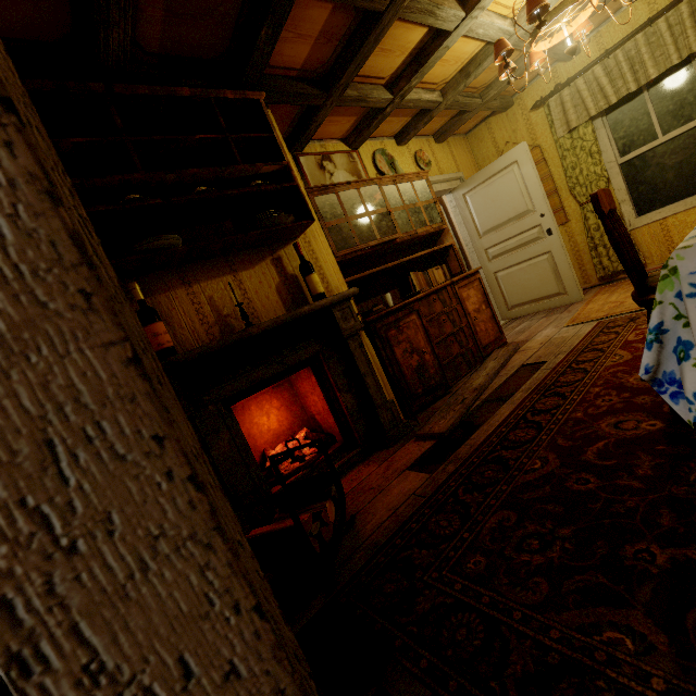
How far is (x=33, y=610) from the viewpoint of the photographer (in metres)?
0.36

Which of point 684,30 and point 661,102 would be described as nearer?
point 684,30

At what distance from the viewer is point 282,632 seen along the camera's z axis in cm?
62

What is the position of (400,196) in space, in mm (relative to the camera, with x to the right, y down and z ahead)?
(560, -1610, 3693)

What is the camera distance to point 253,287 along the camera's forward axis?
8.13ft

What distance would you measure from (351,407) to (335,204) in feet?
5.97

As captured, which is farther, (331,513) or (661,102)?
(661,102)

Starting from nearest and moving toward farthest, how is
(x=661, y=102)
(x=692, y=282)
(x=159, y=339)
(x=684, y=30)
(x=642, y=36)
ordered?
(x=692, y=282), (x=159, y=339), (x=684, y=30), (x=642, y=36), (x=661, y=102)

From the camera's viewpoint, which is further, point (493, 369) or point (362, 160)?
point (362, 160)

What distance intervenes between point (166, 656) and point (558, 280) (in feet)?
17.1

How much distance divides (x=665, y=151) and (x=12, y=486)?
5979 millimetres

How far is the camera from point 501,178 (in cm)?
455

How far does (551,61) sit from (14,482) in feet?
20.3

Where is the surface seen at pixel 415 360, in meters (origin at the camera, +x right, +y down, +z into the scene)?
(0.61, 0.11, 3.15)

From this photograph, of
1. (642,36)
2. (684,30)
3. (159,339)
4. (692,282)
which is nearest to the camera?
(692,282)

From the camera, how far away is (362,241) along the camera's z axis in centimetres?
325

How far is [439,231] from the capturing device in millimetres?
4125

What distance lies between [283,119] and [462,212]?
299 centimetres

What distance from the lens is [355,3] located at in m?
2.19

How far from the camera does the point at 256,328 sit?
2.20m

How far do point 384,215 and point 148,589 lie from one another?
3.46 m

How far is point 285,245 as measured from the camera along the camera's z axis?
8.80 feet

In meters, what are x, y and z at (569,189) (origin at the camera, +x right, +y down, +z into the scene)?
(3.04, -2.17, 4.78)
